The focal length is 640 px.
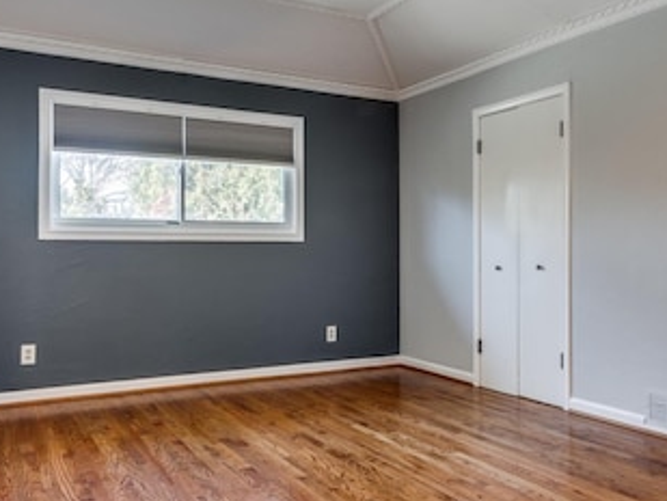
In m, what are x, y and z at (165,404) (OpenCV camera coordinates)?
(-1.06, 0.99, 4.22)

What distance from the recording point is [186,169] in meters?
4.75

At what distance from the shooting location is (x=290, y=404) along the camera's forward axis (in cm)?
418

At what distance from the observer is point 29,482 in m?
2.87

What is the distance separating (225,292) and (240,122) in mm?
1292

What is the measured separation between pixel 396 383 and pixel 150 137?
2.52m

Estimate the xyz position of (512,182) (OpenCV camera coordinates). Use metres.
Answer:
(1.24, -0.47, 4.32)

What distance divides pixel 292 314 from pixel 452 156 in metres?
1.75

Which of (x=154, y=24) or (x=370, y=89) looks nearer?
(x=154, y=24)

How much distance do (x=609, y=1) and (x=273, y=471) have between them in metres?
3.07

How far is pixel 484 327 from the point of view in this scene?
4592 millimetres

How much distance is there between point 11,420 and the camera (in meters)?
3.90

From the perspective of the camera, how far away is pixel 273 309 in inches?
197

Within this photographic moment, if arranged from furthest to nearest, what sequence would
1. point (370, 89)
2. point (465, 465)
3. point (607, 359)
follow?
1. point (370, 89)
2. point (607, 359)
3. point (465, 465)

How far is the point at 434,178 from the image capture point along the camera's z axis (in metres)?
5.11

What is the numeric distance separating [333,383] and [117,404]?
1497mm

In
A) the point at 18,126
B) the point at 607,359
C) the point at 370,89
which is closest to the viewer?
the point at 607,359

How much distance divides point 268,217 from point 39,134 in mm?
1657

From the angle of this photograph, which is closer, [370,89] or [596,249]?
[596,249]

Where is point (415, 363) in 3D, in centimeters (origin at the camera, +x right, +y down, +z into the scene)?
(70, 95, 534)

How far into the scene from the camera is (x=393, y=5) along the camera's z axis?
14.7 ft

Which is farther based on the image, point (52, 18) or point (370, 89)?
point (370, 89)

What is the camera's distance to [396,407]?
408cm
